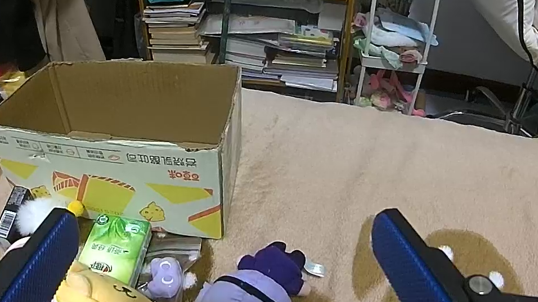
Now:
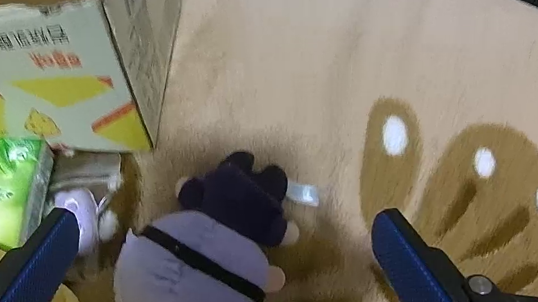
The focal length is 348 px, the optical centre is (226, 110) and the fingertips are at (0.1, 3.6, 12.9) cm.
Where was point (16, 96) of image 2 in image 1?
[145, 192]
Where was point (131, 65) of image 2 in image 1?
[224, 184]
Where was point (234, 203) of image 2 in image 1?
[275, 266]
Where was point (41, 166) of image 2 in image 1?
[146, 238]
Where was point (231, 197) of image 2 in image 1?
[272, 263]
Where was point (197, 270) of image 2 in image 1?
[253, 296]
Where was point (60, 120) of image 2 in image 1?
[168, 211]
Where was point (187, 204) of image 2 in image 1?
[244, 267]
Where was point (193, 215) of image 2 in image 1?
[250, 271]
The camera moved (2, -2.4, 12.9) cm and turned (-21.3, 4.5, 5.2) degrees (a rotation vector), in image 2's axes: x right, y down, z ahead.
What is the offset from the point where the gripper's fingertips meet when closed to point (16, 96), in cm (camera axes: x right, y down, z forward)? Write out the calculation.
Same point in image 1: (145, 192)
Lens distortion: too large to triangulate
Depth by eye ≈ 15.9 cm
Right of the camera ≈ -11.1 cm
Down from the camera ≈ -0.8 cm
Offset = (right, down, depth) − fingertips = (-11.1, -0.8, 15.9) − (0.1, 3.6, 12.9) = (-11.2, -4.4, 3.0) cm
Between the fingers? no
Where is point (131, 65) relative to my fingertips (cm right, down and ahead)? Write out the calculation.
Same point in image 1: (224, 184)
Lens distortion: small
Corrected for the turn = (224, 184) rotated by (21.3, -4.5, -5.2) degrees = (197, 54)
Shift in x = 197 − 131 = 66 px
Pixels from centre = 197 − 226 = -29 px
Depth = (focal length × move right − pixels from centre × move ahead) / shift = (348 × 2 − (-29) × 12.9) / 66 = (696 − (-374.1)) / 66 = 1070.1 / 66 = 16.2 cm
Right of the camera = (x − centre x) × depth / focal length = (131 − 226) × 16.2 / 348 = -4.4 cm
Down from the camera = (y − centre y) × depth / focal length = (65 − 110) × 16.2 / 348 = -2.1 cm
Offset = (right, down, depth) − fingertips = (-4.4, -2.1, 16.2) − (0.1, 3.6, 12.9) = (-4.5, -5.7, 3.3) cm
Between the fingers? no
